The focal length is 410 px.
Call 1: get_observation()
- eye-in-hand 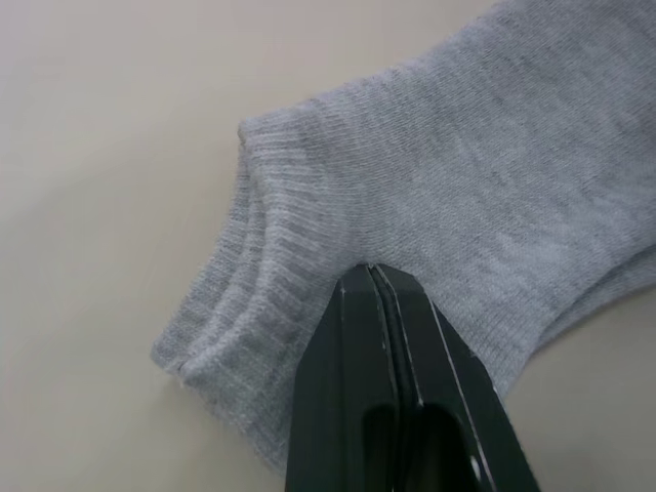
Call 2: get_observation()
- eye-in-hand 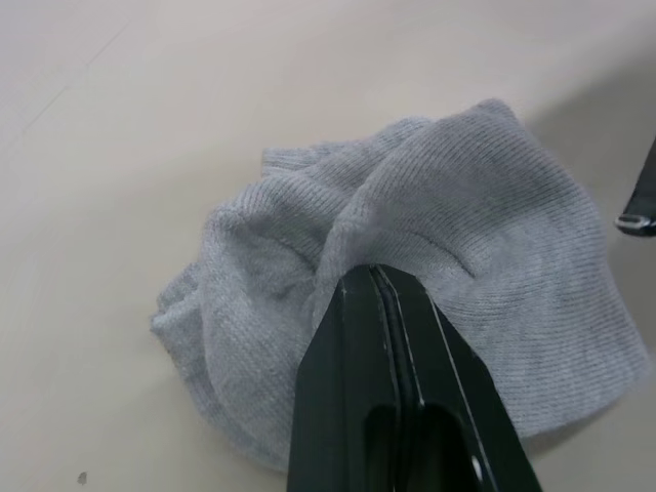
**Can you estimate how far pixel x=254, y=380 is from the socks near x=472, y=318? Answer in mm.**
48 millimetres

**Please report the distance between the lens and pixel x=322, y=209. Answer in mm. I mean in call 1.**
89 millimetres

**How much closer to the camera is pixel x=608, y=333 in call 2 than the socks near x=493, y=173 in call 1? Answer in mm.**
20 millimetres

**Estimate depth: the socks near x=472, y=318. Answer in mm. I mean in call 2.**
89 millimetres

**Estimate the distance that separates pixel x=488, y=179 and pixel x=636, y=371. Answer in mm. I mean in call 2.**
49 millimetres

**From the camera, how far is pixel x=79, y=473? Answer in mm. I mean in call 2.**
104 millimetres

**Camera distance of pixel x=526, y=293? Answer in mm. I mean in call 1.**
93 millimetres

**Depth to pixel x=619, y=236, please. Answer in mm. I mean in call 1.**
97 millimetres

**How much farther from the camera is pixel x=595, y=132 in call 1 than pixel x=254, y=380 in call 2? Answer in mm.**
29 millimetres

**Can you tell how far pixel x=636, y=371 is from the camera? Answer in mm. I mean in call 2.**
79 millimetres

